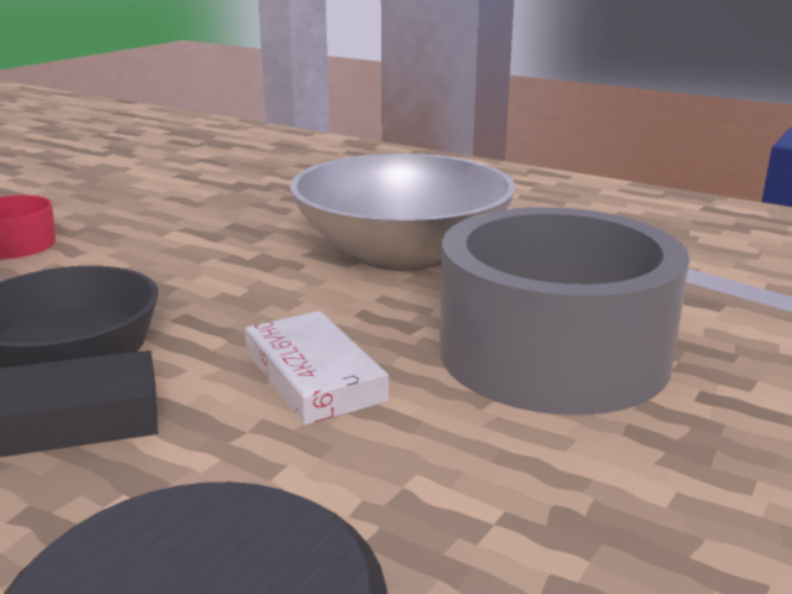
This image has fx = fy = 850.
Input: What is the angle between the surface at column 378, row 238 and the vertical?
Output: 32°
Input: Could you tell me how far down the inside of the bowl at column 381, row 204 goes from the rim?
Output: 4 cm
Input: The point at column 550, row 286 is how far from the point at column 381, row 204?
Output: 20 cm
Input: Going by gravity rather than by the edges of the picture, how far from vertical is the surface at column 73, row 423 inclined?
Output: 0°
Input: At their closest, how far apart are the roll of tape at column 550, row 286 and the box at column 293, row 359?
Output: 3 cm
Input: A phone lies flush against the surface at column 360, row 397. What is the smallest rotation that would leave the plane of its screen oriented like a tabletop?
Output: 90°
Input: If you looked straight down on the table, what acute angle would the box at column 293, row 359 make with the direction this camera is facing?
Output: 28°
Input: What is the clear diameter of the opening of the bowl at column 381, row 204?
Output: 11 cm
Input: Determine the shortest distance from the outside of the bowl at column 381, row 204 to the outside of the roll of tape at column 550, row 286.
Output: 2 cm
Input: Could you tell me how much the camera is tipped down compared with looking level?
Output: 25°
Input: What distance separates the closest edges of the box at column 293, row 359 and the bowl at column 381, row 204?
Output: 5 cm
